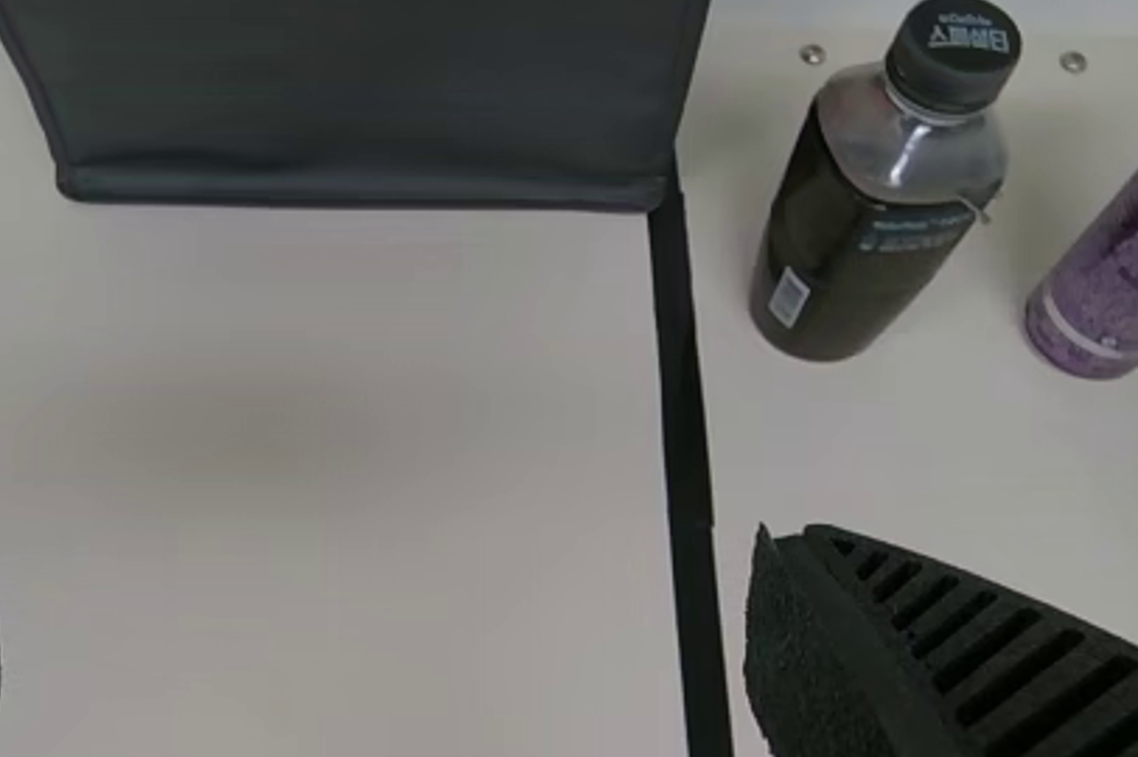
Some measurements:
What's the real length of the dark bottle, longest dimension? Round it. Answer: 0.16 m.
Determine the physical width of the dark bottle. Round it. Answer: 0.07 m.
Of the dark bottle and the black strip at (682, 385), which one is farther from the camera? Answer: The black strip.
Please compute the straight-line distance between the dark bag at (413, 12) and the dark bottle at (901, 155). Round it. Answer: 0.20 m.
Depth to the dark bag, please. Round it. Answer: 0.45 m.
